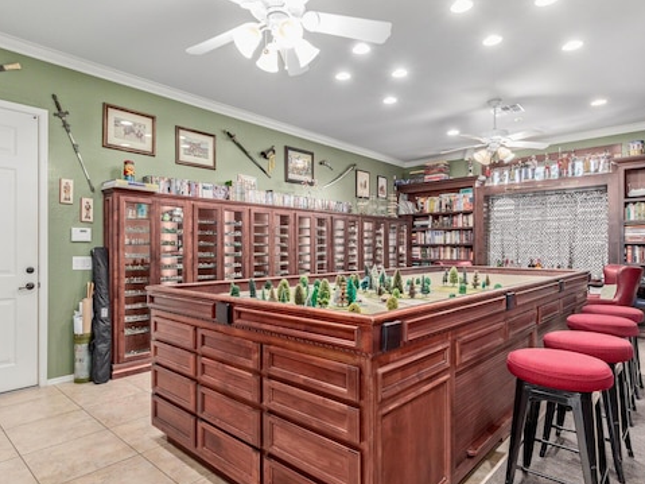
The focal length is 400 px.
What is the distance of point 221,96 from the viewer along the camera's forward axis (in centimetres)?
495

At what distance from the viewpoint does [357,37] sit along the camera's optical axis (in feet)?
8.32

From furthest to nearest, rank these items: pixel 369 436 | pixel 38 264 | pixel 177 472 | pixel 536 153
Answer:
1. pixel 536 153
2. pixel 38 264
3. pixel 177 472
4. pixel 369 436

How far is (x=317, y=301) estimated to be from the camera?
80.7 inches

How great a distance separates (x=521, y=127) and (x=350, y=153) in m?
2.82

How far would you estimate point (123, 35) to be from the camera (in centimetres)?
347

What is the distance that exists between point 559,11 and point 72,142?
4.49 metres

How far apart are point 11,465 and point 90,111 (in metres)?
3.25

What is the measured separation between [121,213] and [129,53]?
1.56m

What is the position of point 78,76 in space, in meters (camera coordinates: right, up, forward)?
(-2.49, 1.69, 3.96)

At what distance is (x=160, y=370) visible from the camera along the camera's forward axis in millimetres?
2641

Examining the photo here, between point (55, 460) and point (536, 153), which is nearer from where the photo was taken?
point (55, 460)

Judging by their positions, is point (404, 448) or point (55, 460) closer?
point (404, 448)

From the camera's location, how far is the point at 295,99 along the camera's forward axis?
513 centimetres

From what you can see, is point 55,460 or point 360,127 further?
point 360,127

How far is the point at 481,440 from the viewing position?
7.92ft

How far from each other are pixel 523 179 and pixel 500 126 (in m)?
1.26

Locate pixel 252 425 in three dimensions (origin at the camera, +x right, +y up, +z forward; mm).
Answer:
(-356, -921, 2015)

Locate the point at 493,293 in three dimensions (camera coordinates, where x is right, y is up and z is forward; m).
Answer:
(0.99, -0.30, 2.43)

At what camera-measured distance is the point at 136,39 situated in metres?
3.55

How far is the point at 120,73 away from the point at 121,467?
3.80 meters

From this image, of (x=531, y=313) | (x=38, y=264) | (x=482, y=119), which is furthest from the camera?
(x=482, y=119)

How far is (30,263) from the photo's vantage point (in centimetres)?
365
